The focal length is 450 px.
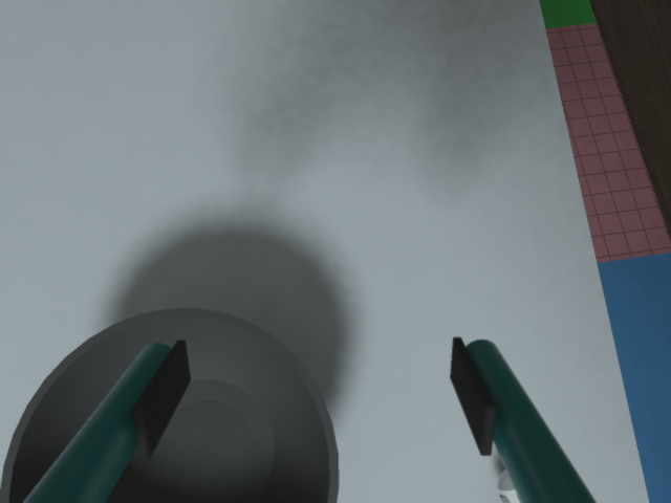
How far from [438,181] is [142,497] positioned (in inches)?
7.23

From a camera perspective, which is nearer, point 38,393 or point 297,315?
point 38,393

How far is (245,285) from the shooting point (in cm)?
20.2

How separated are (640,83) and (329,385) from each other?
1190 mm

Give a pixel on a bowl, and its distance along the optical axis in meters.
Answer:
[215, 428], 0.183 meters

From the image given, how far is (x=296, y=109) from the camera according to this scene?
0.225m

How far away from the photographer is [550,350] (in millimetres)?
198

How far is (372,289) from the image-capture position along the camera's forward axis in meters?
0.203

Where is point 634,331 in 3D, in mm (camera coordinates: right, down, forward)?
(133, 36, 202)

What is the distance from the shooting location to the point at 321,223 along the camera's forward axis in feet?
0.690

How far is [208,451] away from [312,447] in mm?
46

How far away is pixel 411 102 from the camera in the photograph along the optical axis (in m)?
0.227

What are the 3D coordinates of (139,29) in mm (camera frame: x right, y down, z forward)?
(-101, -114, 234)

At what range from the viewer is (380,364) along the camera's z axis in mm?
195

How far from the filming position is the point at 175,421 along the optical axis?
0.184 meters

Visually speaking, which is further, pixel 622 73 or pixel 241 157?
pixel 622 73

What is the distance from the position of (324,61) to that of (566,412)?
19.9 cm

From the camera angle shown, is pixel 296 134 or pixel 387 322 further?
pixel 296 134
